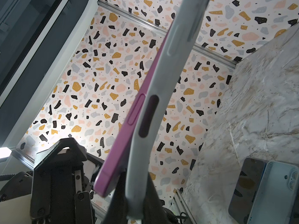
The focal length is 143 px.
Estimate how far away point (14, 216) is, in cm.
16.4
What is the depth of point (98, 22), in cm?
99.9
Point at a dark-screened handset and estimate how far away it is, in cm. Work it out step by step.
Location: (247, 191)
Opposite edges: (235, 188), (255, 194)
Size in the image = sqrt((255 - 235)^2 + (194 - 188)^2) = 21 px
Real size: about 5.0 cm
Distance from the camera = focal length * real size / size in the image = 143 * 5.0 / 21 = 34.0 cm
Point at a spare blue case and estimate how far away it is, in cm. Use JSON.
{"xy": [274, 191], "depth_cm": 29.3}
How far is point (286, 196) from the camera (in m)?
0.268
